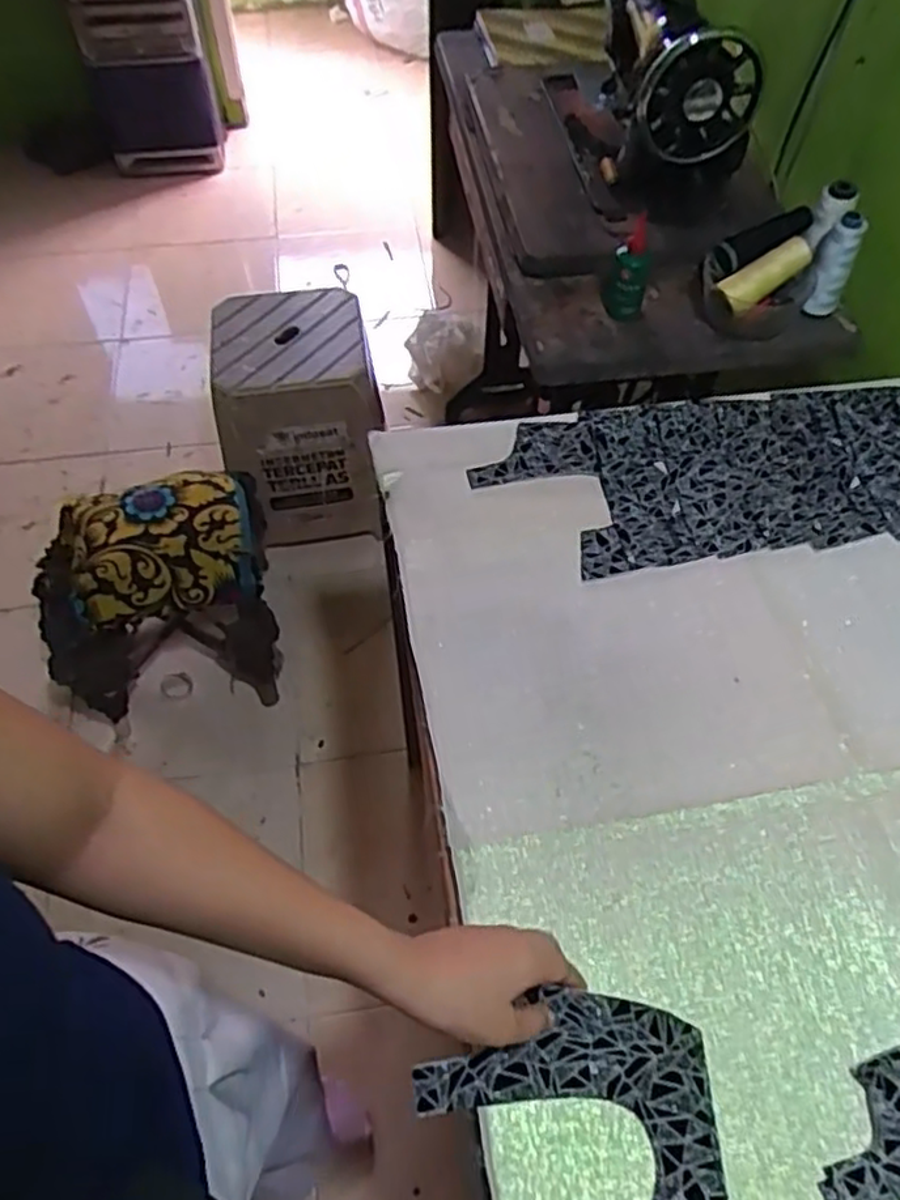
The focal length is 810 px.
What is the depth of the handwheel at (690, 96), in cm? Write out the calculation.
Endpoints: (698, 29), (698, 165)
Actual span ≈ 15.3 cm
Span in pixels = 165 - 29 = 136 px
Distance from the camera = focal length · actual span / span in pixels = 810 · 15.3 / 136 = 91.1 cm
